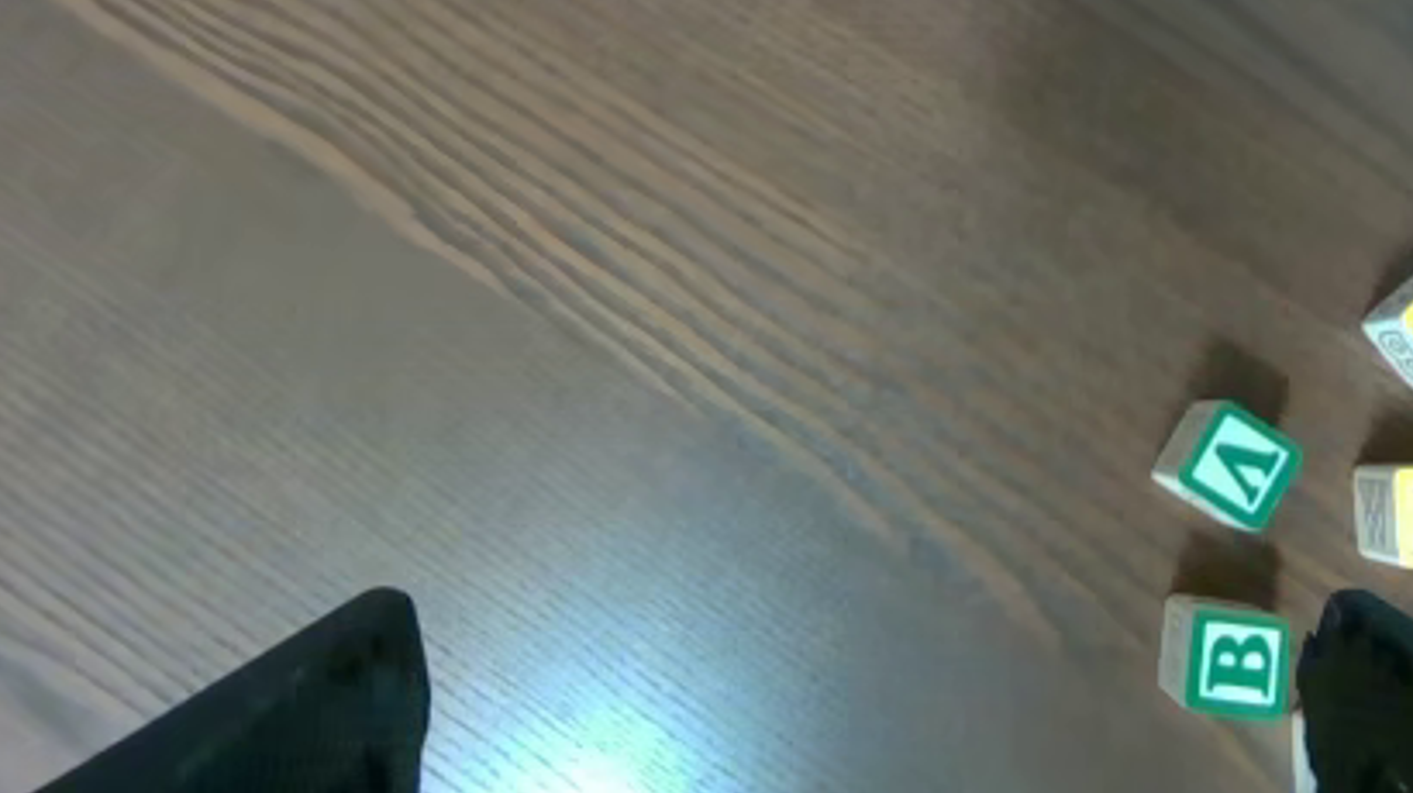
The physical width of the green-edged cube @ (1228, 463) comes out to 3.6 cm.
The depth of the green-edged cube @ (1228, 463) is 34.5 cm.
